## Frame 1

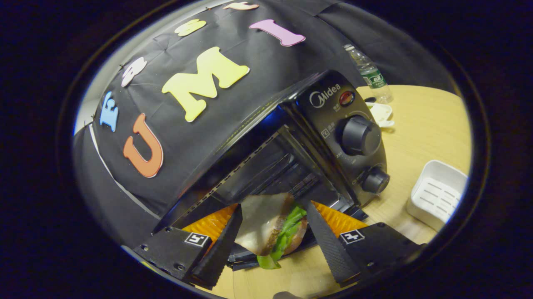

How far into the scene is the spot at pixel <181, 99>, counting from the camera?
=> I'd say 16.7 inches.
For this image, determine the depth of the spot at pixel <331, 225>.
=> The camera is 3.5 inches from the spot at pixel <331, 225>.
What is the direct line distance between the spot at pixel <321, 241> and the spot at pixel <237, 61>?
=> About 24.0 inches.
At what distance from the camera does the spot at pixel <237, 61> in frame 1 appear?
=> It's roughly 15.8 inches from the lens.
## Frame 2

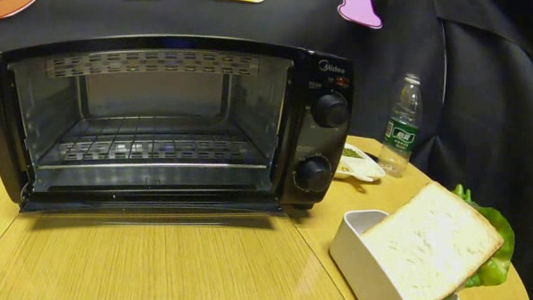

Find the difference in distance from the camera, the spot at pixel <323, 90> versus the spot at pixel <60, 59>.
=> It's 2.7 inches deeper.
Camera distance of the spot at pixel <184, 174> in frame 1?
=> Estimated at 21.3 inches.
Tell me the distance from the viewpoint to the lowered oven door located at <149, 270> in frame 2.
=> Depth: 7.2 inches.
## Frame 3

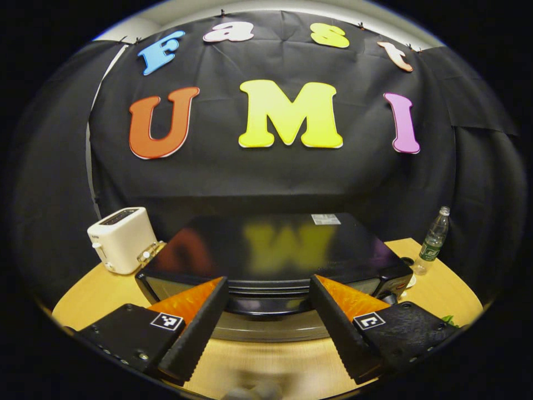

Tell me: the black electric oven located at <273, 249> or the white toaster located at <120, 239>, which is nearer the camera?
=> The black electric oven is nearer.
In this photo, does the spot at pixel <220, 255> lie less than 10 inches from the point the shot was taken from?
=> Yes.
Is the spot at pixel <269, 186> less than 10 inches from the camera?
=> No.
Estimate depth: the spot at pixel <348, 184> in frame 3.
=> About 20.4 inches from the camera.
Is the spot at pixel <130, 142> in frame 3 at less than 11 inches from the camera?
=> No.
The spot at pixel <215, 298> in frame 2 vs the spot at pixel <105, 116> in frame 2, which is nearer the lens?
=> Going with the spot at pixel <215, 298> in frame 2.
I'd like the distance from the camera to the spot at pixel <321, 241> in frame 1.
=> The camera is 3.3 inches from the spot at pixel <321, 241> in frame 1.
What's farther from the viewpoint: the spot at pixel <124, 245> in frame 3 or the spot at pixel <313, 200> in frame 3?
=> The spot at pixel <313, 200> in frame 3, it's more distant.
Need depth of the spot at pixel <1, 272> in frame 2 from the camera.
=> Around 5.1 inches.
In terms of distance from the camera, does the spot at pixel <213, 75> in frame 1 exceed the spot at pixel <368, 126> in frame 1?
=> Yes.
